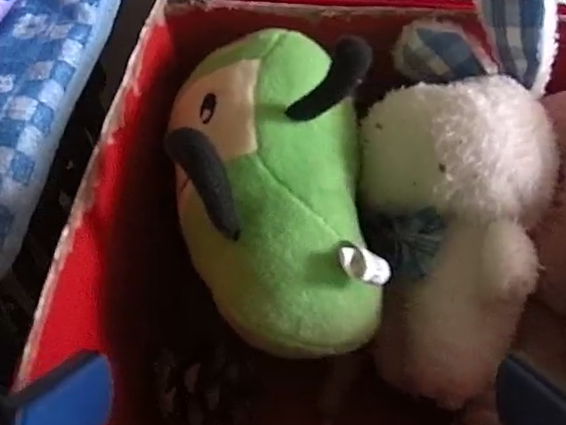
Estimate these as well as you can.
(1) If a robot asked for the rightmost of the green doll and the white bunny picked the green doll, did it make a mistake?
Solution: yes
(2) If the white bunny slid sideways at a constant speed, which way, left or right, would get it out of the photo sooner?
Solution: right
